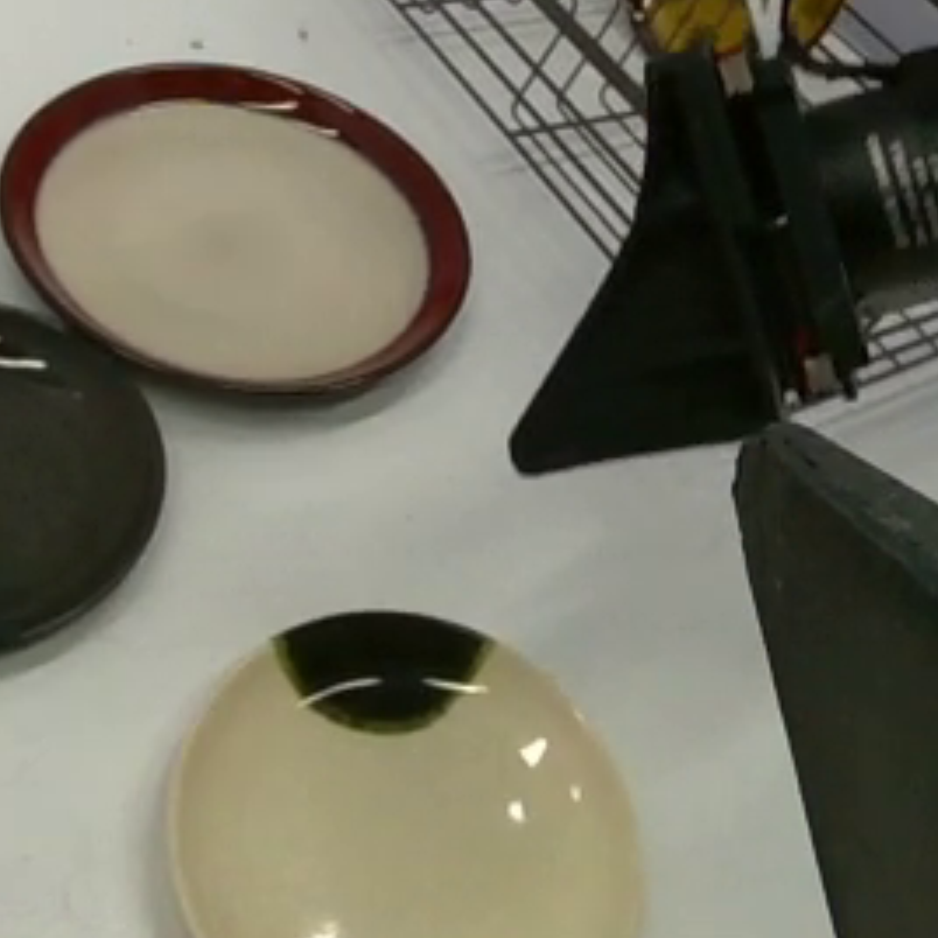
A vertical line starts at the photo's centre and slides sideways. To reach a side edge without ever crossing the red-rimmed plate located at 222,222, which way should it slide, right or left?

right

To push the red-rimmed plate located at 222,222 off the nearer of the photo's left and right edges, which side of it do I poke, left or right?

right

